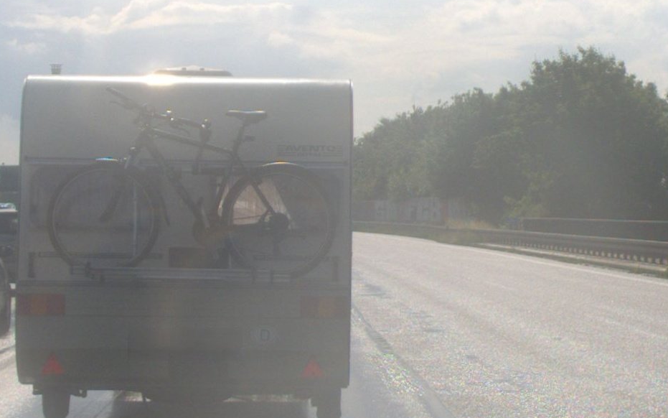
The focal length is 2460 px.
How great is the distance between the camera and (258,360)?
15.4 meters

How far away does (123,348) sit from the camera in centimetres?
1542

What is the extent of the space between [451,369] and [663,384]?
251cm

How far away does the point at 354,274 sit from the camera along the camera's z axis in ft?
50.6

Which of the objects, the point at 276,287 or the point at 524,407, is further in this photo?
the point at 524,407

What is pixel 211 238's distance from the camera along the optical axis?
50.7 ft

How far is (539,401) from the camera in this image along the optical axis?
63.8 ft

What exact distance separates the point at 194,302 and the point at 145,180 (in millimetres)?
824

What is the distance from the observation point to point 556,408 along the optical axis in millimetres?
18719

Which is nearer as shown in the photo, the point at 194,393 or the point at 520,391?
the point at 194,393

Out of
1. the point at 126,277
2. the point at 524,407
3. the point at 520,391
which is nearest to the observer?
the point at 126,277

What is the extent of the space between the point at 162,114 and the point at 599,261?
5948cm

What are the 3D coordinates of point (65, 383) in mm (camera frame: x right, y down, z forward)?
(-1694, 1095, 15475)

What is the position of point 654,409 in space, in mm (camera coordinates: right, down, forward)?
(2433, 1509, 18711)

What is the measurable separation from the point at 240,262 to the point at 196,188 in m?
0.54

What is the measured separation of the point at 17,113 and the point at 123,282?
4.41 feet

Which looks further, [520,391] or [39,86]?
[520,391]

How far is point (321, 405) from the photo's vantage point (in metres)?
15.4

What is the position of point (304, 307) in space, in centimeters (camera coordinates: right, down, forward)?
(-18, 61, 1537)

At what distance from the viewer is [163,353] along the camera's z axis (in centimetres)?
1551

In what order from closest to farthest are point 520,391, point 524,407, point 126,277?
point 126,277 → point 524,407 → point 520,391

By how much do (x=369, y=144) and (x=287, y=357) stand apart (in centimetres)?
143

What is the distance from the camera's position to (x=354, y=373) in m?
15.5
